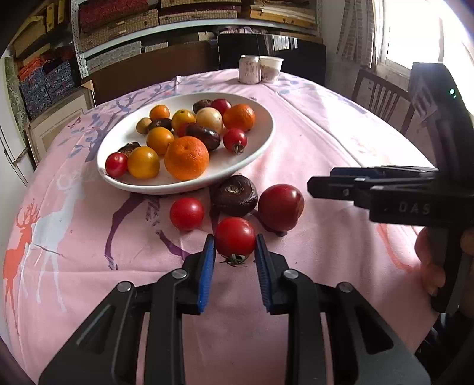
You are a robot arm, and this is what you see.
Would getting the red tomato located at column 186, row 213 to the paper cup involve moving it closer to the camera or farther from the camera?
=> farther
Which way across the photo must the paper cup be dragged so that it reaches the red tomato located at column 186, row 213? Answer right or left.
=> left
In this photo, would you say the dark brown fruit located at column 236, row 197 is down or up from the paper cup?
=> down
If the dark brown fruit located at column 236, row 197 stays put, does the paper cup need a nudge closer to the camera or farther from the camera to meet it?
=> closer
